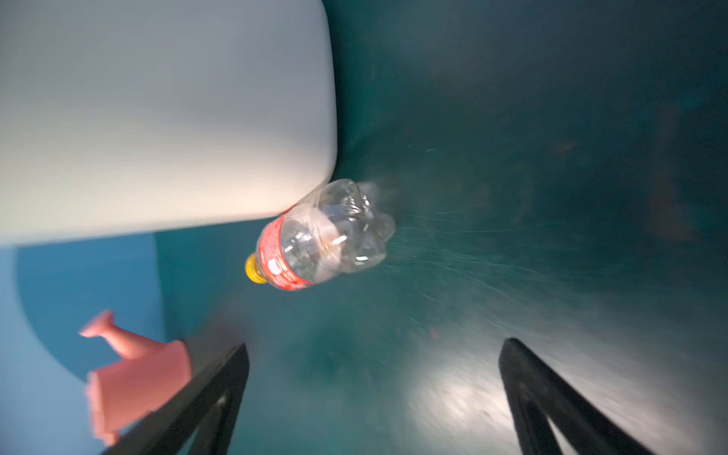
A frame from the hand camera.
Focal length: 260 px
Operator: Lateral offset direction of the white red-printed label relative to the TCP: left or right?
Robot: Left
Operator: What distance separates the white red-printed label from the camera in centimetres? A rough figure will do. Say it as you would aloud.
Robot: Nineteen centimetres
